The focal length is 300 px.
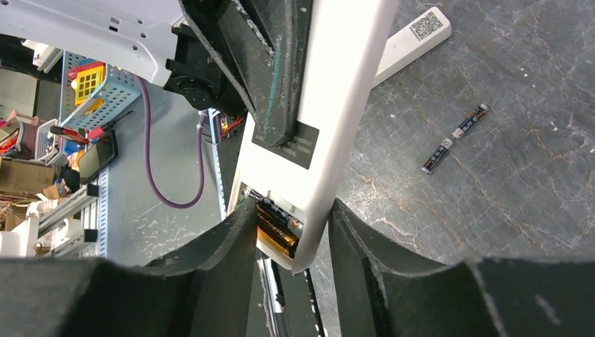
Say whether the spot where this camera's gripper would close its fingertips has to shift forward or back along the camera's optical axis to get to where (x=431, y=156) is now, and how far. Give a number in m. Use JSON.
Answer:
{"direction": "forward", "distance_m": 0.172}

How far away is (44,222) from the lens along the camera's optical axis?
0.78m

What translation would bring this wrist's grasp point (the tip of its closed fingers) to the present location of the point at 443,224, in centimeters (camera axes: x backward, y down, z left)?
(-15.7, 3.9, -15.1)

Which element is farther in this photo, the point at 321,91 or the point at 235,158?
the point at 235,158

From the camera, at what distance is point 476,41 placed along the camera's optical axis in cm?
32.7

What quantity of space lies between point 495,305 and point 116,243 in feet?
2.37

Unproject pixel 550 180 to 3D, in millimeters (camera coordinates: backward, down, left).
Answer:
(-268, 9, -227)

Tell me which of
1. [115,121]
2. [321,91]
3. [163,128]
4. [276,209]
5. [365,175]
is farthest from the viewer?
[115,121]

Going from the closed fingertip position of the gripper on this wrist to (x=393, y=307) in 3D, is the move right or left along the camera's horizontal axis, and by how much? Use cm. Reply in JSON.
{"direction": "right", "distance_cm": 1.9}

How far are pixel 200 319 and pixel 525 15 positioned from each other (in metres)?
0.40

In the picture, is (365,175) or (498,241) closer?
(498,241)

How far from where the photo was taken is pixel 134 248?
0.58 m

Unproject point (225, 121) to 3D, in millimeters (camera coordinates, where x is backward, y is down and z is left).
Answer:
(-513, -82, 119)

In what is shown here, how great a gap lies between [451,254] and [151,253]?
1.616ft

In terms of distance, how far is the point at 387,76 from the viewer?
1.214ft

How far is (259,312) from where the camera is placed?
399 mm

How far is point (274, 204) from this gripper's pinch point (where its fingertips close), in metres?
0.01

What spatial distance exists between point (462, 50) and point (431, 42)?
35 mm

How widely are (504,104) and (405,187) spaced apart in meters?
0.13

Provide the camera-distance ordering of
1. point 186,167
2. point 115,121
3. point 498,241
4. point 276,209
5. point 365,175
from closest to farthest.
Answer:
point 276,209 → point 498,241 → point 365,175 → point 186,167 → point 115,121

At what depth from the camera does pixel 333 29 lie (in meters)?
0.11

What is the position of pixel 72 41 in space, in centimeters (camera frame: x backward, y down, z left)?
(-31.8, -13.5, 23.6)

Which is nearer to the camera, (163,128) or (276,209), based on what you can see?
(276,209)

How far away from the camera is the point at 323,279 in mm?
363

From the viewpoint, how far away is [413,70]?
1.177ft

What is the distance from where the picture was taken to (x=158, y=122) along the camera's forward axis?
0.64 metres

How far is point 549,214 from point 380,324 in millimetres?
288
